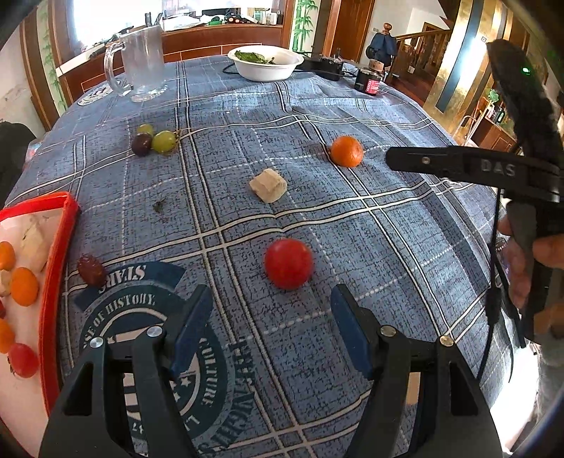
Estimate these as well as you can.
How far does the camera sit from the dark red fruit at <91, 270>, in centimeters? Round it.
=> 12 cm
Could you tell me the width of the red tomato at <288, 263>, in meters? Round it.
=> 0.03 m
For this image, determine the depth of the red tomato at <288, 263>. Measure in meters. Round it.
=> 0.13 m
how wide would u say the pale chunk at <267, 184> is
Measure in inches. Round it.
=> 1 in
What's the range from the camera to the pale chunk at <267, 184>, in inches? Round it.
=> 7 in
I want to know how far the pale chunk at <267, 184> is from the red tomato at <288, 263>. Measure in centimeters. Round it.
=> 7 cm
